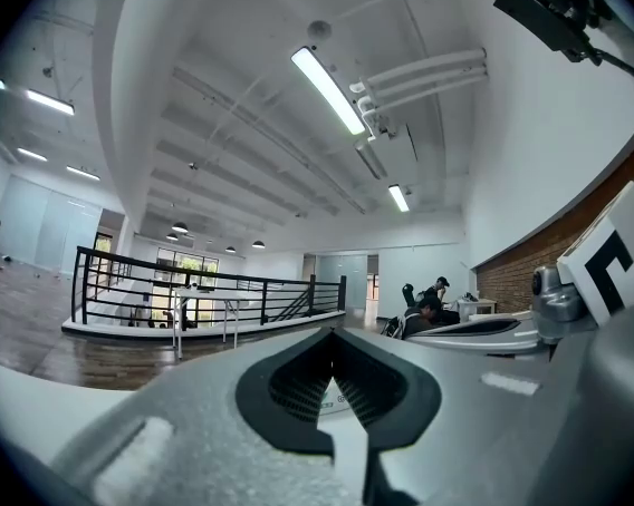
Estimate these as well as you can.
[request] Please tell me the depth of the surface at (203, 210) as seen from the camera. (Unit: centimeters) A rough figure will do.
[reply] 519 cm.
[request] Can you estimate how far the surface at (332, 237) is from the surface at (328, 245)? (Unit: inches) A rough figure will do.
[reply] 11 in.
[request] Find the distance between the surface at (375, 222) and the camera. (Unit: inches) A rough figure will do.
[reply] 190 in.
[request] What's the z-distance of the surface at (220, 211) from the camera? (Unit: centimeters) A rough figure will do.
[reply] 546 cm.
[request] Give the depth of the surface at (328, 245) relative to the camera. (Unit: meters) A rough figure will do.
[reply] 5.48 m.
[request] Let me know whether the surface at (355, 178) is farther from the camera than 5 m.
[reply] No.
